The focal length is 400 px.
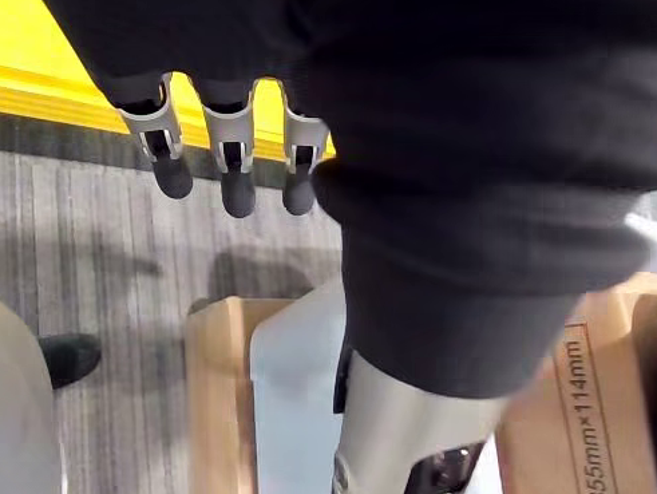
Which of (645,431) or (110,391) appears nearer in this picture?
(645,431)

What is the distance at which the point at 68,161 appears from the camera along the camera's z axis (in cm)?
55.7

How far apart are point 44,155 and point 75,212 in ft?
0.278

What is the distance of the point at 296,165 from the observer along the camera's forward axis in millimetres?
170

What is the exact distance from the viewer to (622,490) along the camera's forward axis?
0.152m

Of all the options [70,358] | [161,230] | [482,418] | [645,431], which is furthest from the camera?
[161,230]

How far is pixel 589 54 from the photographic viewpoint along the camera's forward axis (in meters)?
0.044

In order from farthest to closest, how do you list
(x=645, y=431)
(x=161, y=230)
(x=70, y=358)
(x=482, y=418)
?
(x=161, y=230) > (x=70, y=358) > (x=645, y=431) > (x=482, y=418)

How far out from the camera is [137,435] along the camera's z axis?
51.3cm

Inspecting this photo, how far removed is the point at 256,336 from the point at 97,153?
13.99 inches

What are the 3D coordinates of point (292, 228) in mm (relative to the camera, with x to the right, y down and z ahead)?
(-65, -32, 716)

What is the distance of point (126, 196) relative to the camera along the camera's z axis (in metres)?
0.584

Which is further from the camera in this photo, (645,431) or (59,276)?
(59,276)

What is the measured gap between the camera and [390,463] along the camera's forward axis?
7.5cm

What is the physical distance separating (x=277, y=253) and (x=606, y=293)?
56.0 cm

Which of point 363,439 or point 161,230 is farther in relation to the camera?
point 161,230

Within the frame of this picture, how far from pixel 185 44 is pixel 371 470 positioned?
0.089 meters

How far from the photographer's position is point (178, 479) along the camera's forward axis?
524 mm

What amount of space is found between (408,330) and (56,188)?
618 mm

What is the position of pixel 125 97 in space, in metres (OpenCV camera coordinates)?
(-0.060, -0.044, 0.119)

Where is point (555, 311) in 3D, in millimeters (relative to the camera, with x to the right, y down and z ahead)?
(31, 9, 56)

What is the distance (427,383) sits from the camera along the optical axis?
0.063 m

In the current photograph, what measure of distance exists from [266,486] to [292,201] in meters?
0.405
